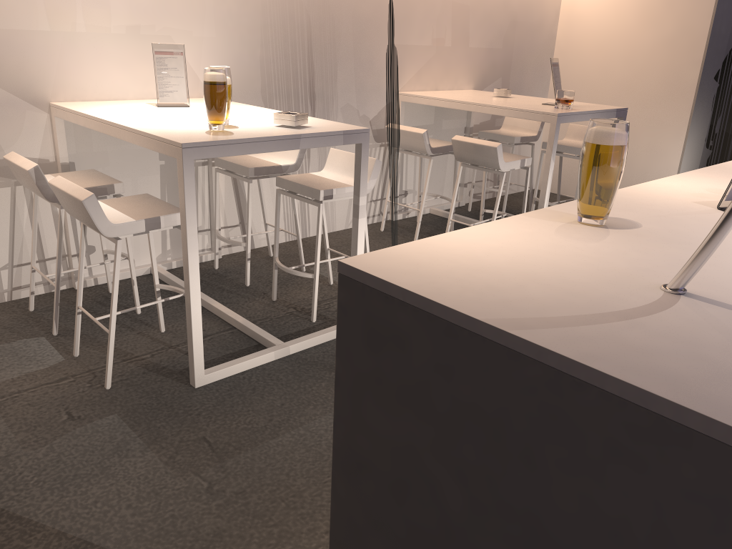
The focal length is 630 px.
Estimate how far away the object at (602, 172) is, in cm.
154.2
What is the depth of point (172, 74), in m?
3.452
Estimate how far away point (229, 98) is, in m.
2.859
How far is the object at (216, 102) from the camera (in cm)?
275.3
